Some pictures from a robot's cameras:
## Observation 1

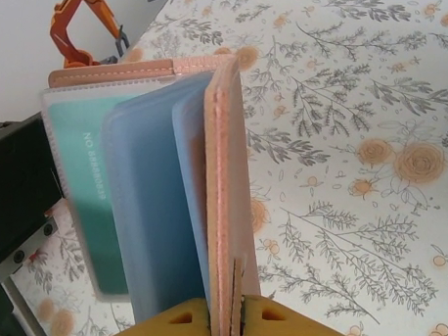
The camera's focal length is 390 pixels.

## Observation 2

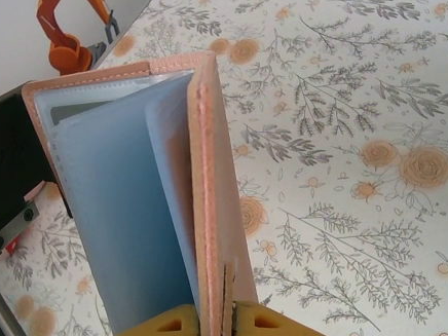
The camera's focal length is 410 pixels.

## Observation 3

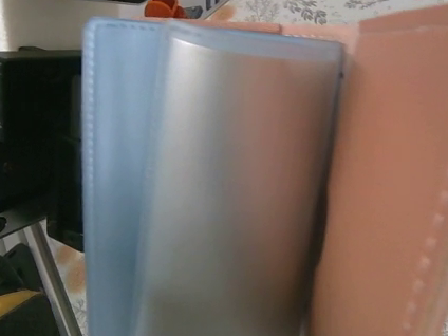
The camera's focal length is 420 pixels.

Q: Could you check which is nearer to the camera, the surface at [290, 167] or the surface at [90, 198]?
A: the surface at [290, 167]
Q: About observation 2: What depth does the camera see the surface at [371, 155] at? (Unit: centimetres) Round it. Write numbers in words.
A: thirty-eight centimetres
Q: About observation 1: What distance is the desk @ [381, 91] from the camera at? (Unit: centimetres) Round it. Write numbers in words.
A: thirty-nine centimetres
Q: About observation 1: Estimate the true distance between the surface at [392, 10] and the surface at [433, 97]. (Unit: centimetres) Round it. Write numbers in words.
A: thirteen centimetres
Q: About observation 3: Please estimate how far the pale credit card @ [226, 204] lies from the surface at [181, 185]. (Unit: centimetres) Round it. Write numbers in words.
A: one centimetre
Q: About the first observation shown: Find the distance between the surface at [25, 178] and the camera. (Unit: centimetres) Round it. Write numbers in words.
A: seventeen centimetres
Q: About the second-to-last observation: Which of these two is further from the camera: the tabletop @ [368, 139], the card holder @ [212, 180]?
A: the tabletop
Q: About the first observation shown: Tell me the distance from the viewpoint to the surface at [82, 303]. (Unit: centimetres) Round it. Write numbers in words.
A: forty-six centimetres
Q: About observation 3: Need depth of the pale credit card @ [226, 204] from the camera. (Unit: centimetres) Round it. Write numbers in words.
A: nine centimetres
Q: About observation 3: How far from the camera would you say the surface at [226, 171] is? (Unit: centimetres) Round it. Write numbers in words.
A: eight centimetres
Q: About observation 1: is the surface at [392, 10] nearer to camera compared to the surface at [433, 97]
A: no
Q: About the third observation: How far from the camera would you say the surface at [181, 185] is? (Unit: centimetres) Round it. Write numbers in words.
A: nine centimetres
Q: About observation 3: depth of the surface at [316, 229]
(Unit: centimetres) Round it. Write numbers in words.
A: nine centimetres
